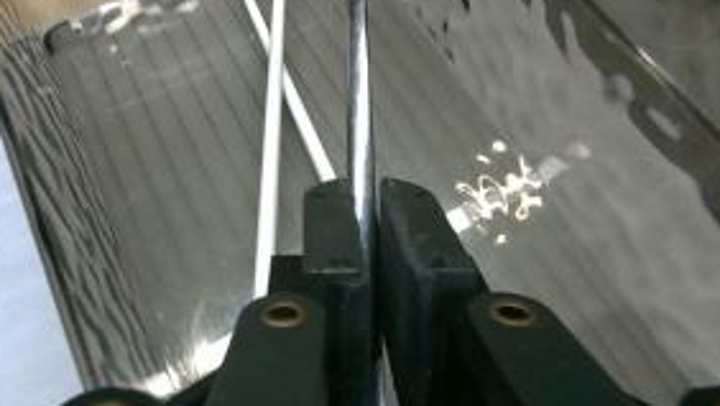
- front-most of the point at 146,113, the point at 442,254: The point at 442,254
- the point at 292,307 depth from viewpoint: 7 cm
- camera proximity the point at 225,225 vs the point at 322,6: The point at 225,225
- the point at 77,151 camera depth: 20 cm
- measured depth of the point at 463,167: 21 cm
